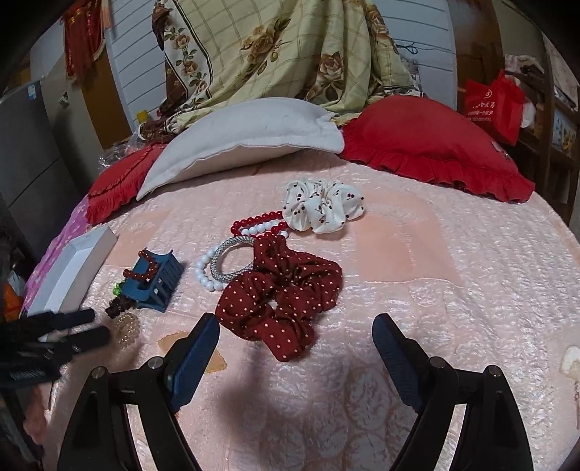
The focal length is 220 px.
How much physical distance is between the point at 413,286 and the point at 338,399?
4.37 inches

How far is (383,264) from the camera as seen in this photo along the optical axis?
0.633 ft

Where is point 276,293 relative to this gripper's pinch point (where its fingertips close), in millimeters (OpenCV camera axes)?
(-12, -9, 35)

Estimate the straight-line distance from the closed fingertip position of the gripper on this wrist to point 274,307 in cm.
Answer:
4.2

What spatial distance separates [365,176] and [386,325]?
0.265m

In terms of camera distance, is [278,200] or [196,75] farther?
[196,75]

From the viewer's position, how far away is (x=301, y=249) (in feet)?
0.740

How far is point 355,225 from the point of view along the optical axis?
23.5 cm

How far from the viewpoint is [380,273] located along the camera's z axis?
0.187 m

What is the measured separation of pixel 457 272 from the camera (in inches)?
6.63

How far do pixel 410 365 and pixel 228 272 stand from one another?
19.0 centimetres

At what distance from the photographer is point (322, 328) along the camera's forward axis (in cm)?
16.3

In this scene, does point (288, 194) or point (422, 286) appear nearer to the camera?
point (422, 286)

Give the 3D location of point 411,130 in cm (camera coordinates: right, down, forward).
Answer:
(20.0, -21.2, 29.0)

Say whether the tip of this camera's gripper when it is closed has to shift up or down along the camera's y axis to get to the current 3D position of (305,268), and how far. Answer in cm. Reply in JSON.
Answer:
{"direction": "up", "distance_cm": 2.8}

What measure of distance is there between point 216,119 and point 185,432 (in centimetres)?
46.4

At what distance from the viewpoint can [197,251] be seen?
0.829 feet

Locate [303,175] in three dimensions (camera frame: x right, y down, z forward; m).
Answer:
(0.018, -0.128, 0.333)

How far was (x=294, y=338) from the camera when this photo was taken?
13.6cm

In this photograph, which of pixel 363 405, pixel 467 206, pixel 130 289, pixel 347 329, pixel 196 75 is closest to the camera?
pixel 363 405

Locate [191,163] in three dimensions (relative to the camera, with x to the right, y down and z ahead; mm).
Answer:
(-176, -165, 341)

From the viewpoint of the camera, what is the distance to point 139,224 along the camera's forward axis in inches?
13.27

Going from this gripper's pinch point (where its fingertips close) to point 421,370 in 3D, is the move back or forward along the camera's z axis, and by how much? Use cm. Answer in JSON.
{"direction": "back", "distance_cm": 6.8}

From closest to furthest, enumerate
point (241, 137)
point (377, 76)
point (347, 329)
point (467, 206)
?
point (347, 329) → point (467, 206) → point (241, 137) → point (377, 76)

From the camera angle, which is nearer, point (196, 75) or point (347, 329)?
point (347, 329)

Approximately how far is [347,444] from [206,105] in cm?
103.3

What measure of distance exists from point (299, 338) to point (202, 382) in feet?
0.287
